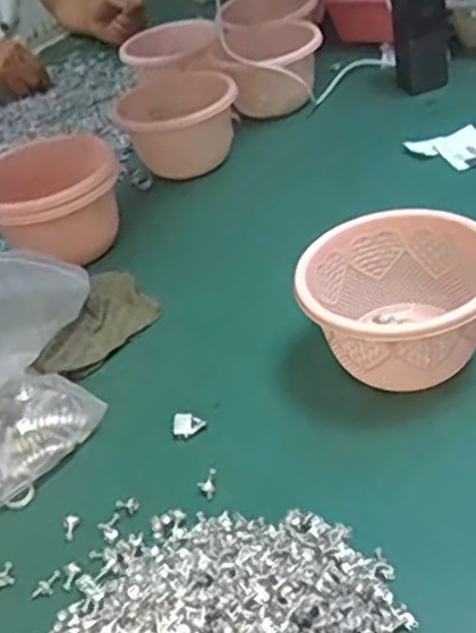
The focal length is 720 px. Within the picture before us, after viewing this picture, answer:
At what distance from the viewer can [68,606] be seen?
44.6 cm

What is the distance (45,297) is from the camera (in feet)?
1.866

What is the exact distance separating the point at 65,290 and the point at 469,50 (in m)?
0.694

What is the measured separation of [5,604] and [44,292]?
228mm

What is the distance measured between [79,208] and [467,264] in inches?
14.87

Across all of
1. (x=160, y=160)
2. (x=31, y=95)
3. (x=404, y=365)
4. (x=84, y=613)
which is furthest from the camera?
(x=31, y=95)

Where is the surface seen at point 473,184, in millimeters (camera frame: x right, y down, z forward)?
(242, -136, 734)

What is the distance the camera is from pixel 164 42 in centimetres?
97.1

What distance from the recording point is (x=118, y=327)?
65.2cm

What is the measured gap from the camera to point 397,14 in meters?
0.888

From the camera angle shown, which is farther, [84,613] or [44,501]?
[44,501]

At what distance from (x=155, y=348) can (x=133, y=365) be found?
2.8cm

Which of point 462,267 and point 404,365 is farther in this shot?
point 462,267

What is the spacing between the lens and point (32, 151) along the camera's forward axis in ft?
2.428

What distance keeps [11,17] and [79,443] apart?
1.145m

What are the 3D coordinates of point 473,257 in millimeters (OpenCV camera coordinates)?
(185, -46, 559)

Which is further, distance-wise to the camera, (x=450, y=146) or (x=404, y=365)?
(x=450, y=146)

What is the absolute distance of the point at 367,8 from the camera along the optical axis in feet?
3.481

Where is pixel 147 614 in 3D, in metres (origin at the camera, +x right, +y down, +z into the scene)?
(-0.049, 0.163, 0.392)

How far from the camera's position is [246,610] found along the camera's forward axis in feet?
1.202

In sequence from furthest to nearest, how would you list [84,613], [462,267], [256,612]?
[462,267] → [84,613] → [256,612]

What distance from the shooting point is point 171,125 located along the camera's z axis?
0.837 meters

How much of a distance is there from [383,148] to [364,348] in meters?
0.411
